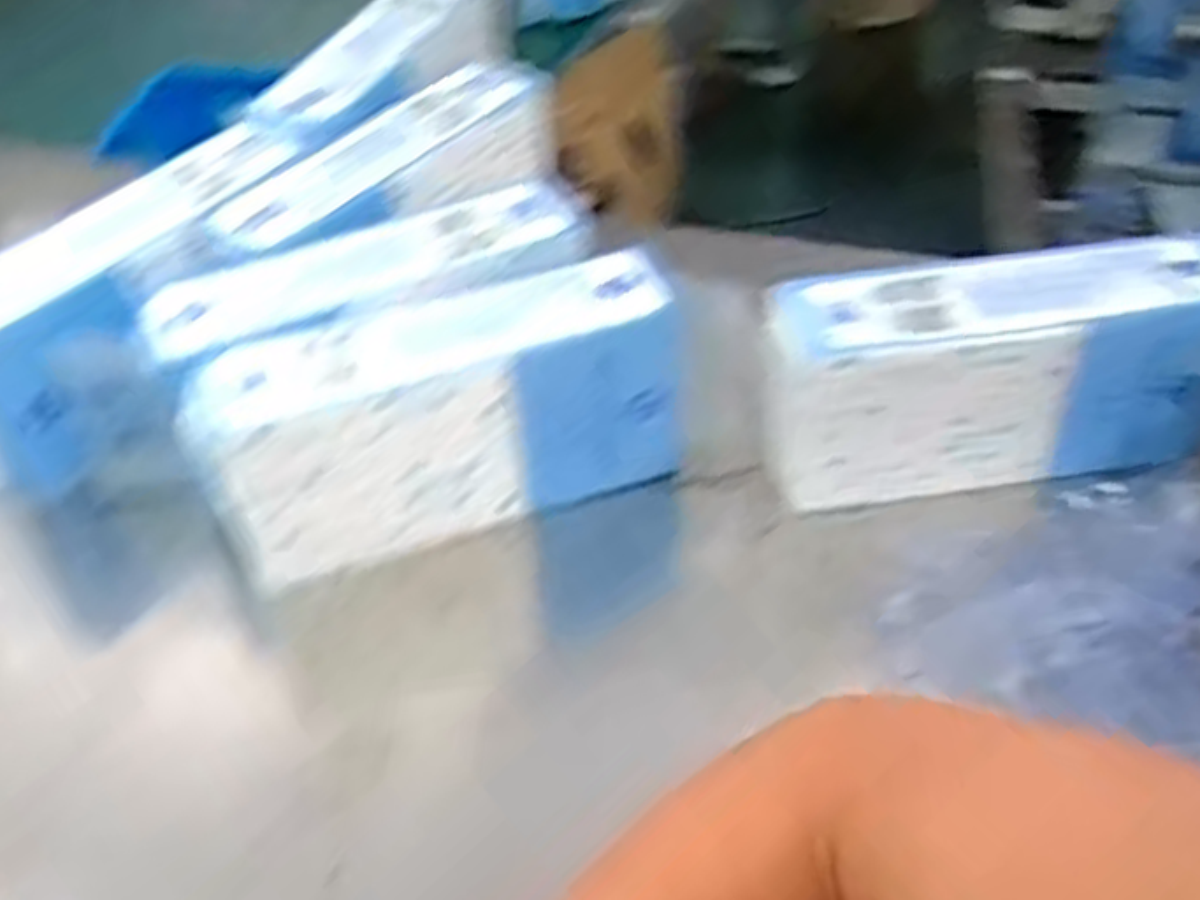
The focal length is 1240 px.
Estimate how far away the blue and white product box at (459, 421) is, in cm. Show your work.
Opposite edges: (204, 484), (683, 348)
True size ~ 34.9 cm
Apparent size = sqrt((683 - 204)**2 + (484 - 348)**2) = 498 px
Depth = focal length * true size / apparent size = 1240 * 34.9 / 498 = 86.9 cm
